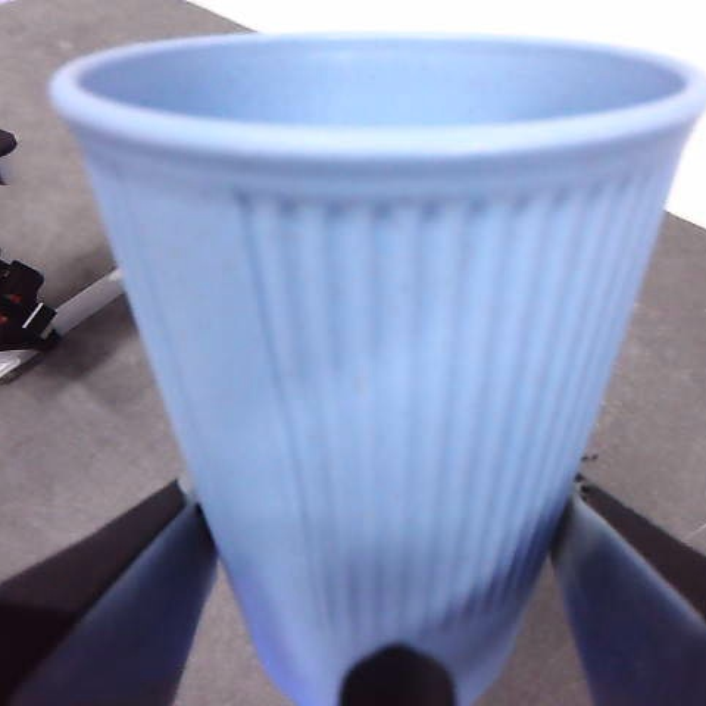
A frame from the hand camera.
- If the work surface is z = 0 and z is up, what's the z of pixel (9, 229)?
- 0.0 centimetres
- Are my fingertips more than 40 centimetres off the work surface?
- No
